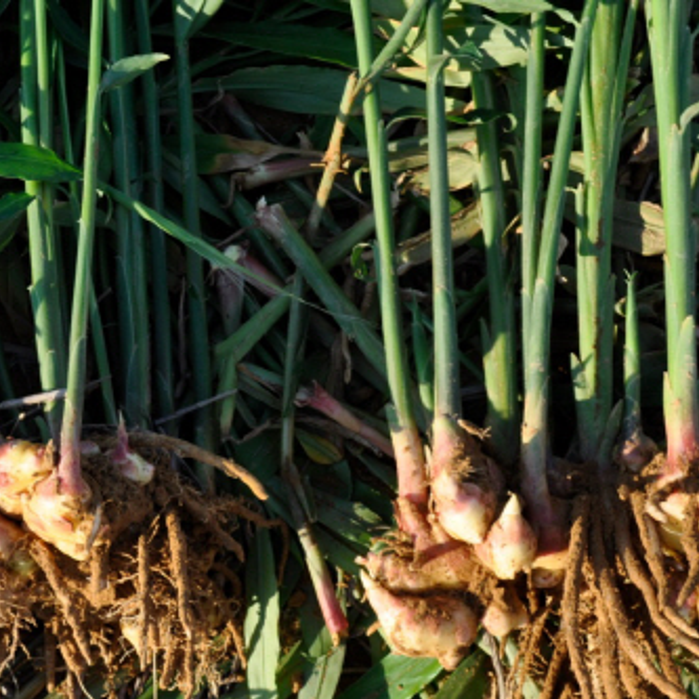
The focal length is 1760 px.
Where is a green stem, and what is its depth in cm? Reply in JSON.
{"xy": [194, 225], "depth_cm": 73.5}
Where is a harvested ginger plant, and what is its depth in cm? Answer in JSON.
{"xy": [85, 553], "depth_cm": 69.2}
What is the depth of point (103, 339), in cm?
73.4
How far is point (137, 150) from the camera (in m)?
0.736
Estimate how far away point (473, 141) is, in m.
0.739
